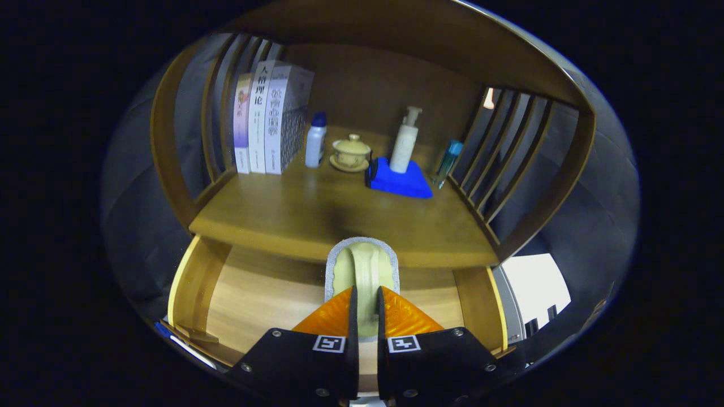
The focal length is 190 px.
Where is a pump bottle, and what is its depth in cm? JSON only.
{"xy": [405, 141], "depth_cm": 36.5}
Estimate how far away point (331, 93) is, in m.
0.346
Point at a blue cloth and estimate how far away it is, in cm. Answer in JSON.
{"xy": [402, 181], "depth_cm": 37.1}
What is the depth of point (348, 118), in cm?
39.9
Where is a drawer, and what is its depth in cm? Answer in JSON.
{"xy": [255, 294], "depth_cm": 24.0}
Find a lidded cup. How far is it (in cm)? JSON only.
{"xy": [352, 151], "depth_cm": 34.3}
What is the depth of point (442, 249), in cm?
26.8
